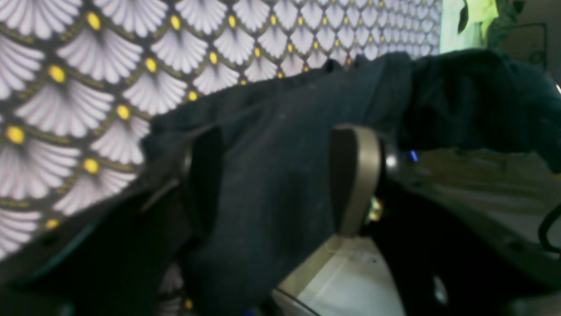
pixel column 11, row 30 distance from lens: 4 inches.
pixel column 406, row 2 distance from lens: 15 inches.
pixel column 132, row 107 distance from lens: 5 inches.
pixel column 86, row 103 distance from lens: 4 inches.
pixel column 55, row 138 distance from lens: 4 inches.
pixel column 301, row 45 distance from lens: 9 inches.
